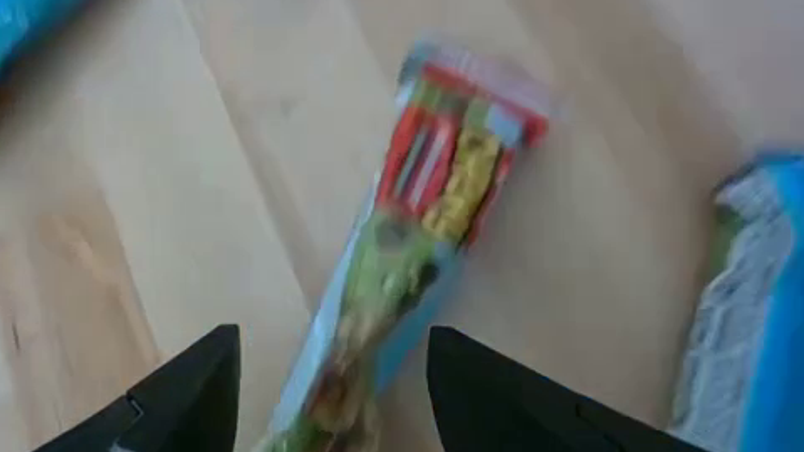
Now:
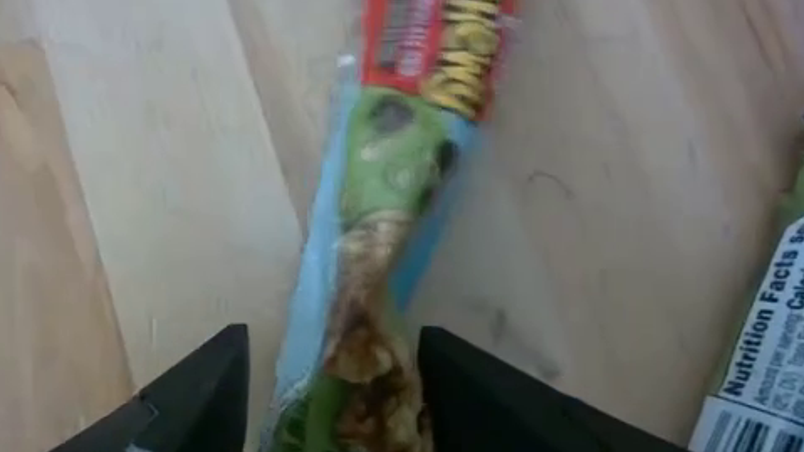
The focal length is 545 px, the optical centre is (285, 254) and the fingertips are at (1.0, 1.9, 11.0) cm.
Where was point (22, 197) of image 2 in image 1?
[96, 314]
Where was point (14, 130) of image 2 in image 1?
[87, 261]
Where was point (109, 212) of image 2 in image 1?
[163, 318]
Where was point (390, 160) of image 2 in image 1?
[381, 270]
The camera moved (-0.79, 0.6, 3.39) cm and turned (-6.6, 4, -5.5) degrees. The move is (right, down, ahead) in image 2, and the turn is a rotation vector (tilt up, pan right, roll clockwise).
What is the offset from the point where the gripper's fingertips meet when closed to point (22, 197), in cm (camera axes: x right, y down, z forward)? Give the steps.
Same point in image 1: (96, 314)
Lens distortion: small
Without the rotation = (96, 314) rotated by (6.6, -4, 5.5) degrees = (51, 231)
Shift in y = 231 − 197 = 34 px
Pixels from centre = 231 − 254 = -23 px
Depth = (focal length × move down − pixels from centre × move ahead) / shift = (545 × 0.6 − (-23) × 3.39) / 34 = (327 − (-77.97)) / 34 = 404.97 / 34 = 11.9 cm
Right of the camera = (x − centre x) × depth / focal length = (22 − 285) × 11.9 / 545 = -5.7 cm
Down from the camera = (y − centre y) × depth / focal length = (197 − 254) × 11.9 / 545 = -1.2 cm
From the fingertips = (right, down, depth) − fingertips = (-5.7, -1.2, 11.9) − (1.0, 1.9, 11.0) = (-6.7, -3.1, 0.9) cm
Would closing now pinch that exact spot? no
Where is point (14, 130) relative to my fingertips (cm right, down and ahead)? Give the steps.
Same point in image 1: (87, 261)
Lens distortion: small
Without the rotation = (87, 261) rotated by (6.6, -4, 5.5) degrees = (44, 176)
Shift in y = 176 − 130 = 46 px
Pixels from centre = 176 − 254 = -78 px
Depth = (focal length × move down − pixels from centre × move ahead) / shift = (545 × 0.6 − (-78) × 3.39) / 46 = (327 − (-264.42)) / 46 = 591.42 / 46 = 12.9 cm
Right of the camera = (x − centre x) × depth / focal length = (14 − 285) × 12.9 / 545 = -6.4 cm
Down from the camera = (y − centre y) × depth / focal length = (130 − 254) × 12.9 / 545 = -2.9 cm
From the fingertips = (right, down, depth) − fingertips = (-6.4, -2.9, 12.9) − (1.0, 1.9, 11.0) = (-7.4, -4.8, 1.9) cm
Would closing now pinch that exact spot? no
